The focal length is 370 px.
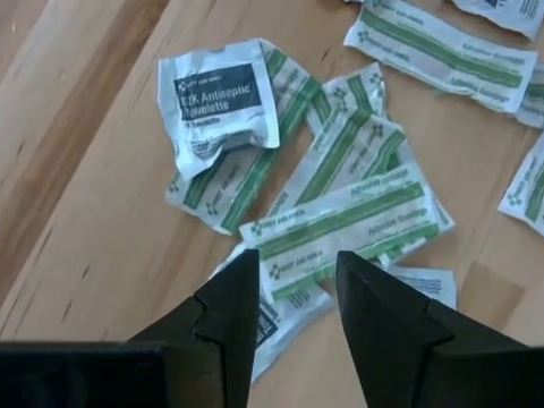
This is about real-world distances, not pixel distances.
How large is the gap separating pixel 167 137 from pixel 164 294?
6.8cm

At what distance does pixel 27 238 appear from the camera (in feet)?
0.490

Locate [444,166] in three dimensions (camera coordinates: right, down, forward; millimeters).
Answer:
(83, -18, 178)

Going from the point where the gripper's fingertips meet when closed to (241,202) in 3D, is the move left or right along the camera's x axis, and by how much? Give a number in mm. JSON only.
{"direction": "left", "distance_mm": 21}

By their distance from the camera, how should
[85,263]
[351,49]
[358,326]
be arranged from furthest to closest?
[351,49], [85,263], [358,326]

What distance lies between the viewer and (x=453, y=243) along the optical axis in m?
0.177

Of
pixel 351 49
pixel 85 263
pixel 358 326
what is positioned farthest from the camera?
pixel 351 49

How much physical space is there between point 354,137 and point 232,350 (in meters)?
0.124

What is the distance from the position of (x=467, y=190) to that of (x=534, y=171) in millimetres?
37

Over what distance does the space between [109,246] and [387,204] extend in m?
0.124

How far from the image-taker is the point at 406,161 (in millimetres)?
172

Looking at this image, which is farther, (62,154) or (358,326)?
(62,154)

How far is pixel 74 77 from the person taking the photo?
0.155 m

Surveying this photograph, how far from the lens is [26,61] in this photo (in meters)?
0.152

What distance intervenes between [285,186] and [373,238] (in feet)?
0.153

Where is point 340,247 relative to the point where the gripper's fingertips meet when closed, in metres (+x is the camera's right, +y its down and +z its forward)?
(0.023, 0.000, 0.056)

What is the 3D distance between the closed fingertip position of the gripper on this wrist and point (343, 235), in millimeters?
62

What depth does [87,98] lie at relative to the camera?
155 mm

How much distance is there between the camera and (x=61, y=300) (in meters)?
0.150

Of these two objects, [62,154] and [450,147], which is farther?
[450,147]

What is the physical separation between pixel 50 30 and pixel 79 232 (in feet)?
0.288

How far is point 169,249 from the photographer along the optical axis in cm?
15.8

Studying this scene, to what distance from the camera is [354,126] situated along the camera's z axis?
169mm

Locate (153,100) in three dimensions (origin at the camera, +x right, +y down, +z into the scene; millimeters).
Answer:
(-52, -45, 159)

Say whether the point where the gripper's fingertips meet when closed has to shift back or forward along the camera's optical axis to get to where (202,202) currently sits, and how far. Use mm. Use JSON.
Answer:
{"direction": "forward", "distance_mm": 50}

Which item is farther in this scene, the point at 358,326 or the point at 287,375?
the point at 287,375

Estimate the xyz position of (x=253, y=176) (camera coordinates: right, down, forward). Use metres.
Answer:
(-0.008, -0.012, 0.162)
